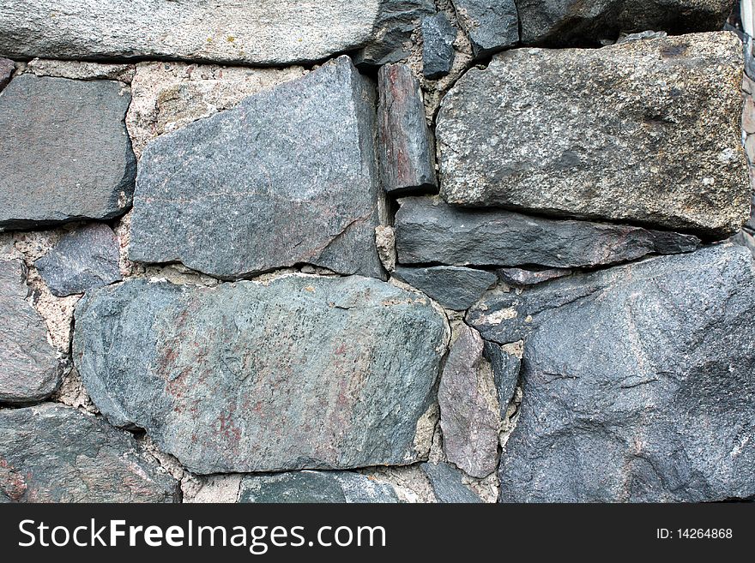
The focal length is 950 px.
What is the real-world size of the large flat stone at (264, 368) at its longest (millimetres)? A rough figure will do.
440 mm
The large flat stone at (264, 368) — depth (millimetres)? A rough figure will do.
1152 mm
